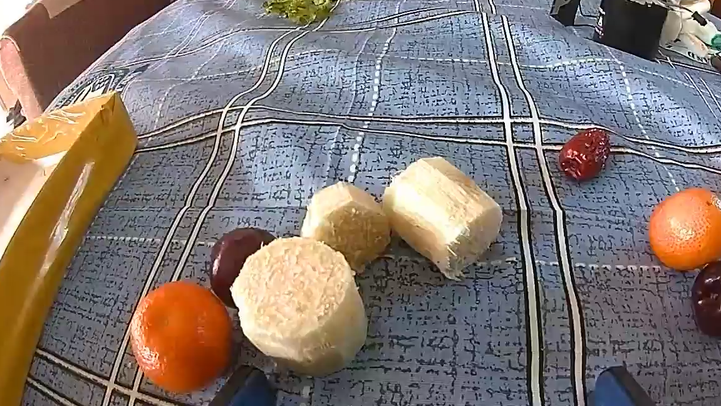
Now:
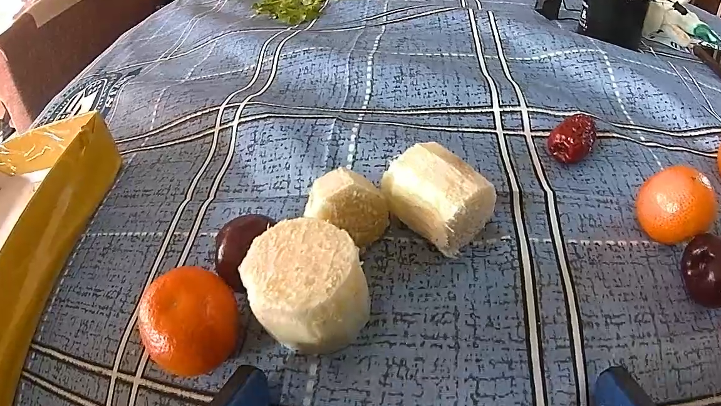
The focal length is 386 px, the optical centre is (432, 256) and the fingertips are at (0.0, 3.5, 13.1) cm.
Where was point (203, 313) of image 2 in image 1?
[194, 331]
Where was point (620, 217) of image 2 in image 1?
[631, 239]
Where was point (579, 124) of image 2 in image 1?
[592, 139]
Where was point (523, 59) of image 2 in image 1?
[537, 67]
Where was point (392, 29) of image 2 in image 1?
[403, 32]
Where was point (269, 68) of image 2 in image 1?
[276, 70]
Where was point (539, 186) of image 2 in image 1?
[548, 205]
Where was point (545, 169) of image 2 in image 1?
[556, 185]
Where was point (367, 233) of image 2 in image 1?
[366, 251]
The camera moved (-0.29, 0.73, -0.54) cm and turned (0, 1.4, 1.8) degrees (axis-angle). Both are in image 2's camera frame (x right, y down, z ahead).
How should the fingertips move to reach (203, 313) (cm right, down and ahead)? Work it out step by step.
Match in image 1: (194, 331)
Lens distortion: too large to triangulate
Depth ≈ 10.0 cm
Right of the camera ≈ -6.9 cm
Down from the camera ≈ 1.7 cm
Offset = (right, down, depth) − fingertips = (-6.9, 1.7, 10.0) − (0.0, 3.5, 13.1) = (-6.9, -1.8, -3.1) cm
Between the fingers? no
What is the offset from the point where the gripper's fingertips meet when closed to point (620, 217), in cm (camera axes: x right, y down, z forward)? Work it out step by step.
Match in image 1: (631, 239)
Lens distortion: too large to triangulate
Depth ≈ 15.3 cm
Right of the camera ≈ 8.1 cm
Down from the camera ≈ -1.7 cm
Offset = (right, down, depth) − fingertips = (8.1, -1.7, 15.3) − (0.0, 3.5, 13.1) = (8.1, -5.2, 2.2) cm
Between the fingers? no
